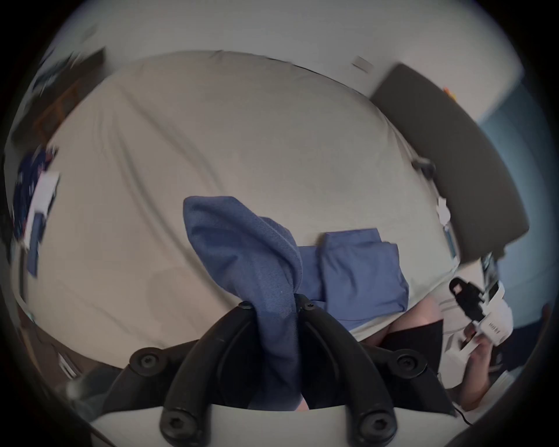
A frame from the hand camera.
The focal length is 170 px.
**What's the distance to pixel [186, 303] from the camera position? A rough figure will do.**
I'd say 0.20 metres.

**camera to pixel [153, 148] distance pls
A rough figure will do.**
Approximately 0.26 metres.

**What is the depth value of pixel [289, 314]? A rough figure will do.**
Pixel [289, 314] sits about 0.08 metres away.

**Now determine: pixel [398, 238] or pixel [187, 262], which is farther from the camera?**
Pixel [398, 238] is further.

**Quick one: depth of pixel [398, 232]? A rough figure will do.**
Looks like 0.39 metres.

